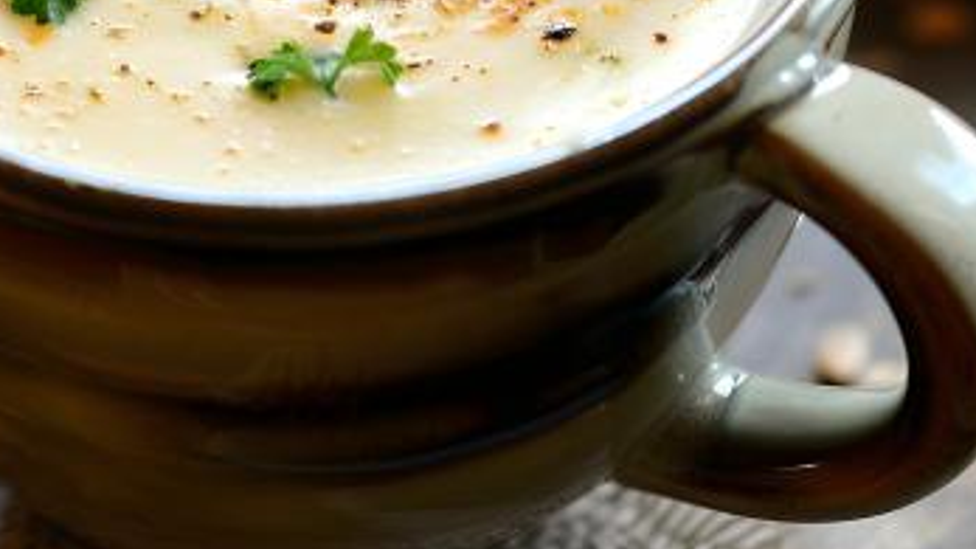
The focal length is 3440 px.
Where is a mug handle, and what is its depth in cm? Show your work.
Pixel: (926, 282)
Opposite edges: (774, 513), (966, 125)
Size in pixels = sqrt((966 - 774)^2 + (513 - 125)^2) = 433 px
Real size: about 3.9 cm
Distance from the camera = focal length * real size / size in pixels = 3440 * 3.9 / 433 = 31.0 cm
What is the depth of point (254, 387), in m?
0.310
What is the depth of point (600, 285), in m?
0.310
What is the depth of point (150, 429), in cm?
31.6
